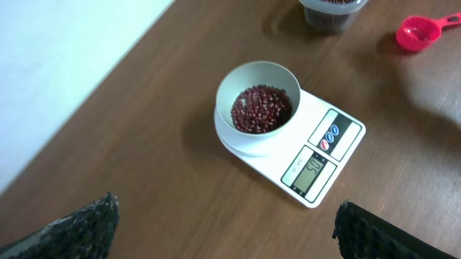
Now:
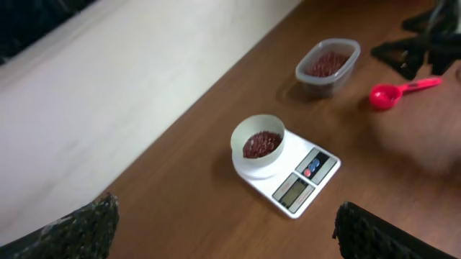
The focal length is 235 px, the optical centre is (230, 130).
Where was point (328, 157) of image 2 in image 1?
[350, 122]
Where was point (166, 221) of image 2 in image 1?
[128, 217]
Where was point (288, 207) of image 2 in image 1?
[305, 193]
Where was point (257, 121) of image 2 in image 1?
[252, 73]
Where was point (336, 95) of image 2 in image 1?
[347, 29]
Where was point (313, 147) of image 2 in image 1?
[329, 108]
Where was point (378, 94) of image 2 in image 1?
[409, 31]
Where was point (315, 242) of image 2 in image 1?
hidden
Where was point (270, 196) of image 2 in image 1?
[278, 179]
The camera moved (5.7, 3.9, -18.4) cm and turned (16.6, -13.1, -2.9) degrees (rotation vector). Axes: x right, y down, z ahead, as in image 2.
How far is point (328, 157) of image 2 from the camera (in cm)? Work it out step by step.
Match in image 1: (350, 122)
Lens distortion: small
Without the rotation = (350, 122) rotated by (-16.6, 13.1, 2.9) degrees = (434, 205)
Disparity in x = 434 − 328 = 106 px
Pixels from centre = 434 − 230 = 204 px
Depth = (focal length × move right − pixels from centre × move ahead) / disparity = (235 × 5.7 − 204 × (-18.4)) / 106 = (1339.5 − (-3753.6)) / 106 = 5093.1 / 106 = 48.0 cm
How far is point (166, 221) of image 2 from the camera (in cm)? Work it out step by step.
Match in image 1: (128, 217)
Lens distortion: small
Without the rotation = (128, 217) rotated by (-16.6, 13.1, 2.9) degrees = (170, 291)
Disparity in y = 291 − 221 = 70 px
Pixels from centre = 291 − 130 = 161 px
Depth = (focal length × move down − pixels from centre × move ahead) / disparity = (235 × 3.9 − 161 × (-18.4)) / 70 = (916.5 − (-2962.4)) / 70 = 3878.9 / 70 = 55.4 cm
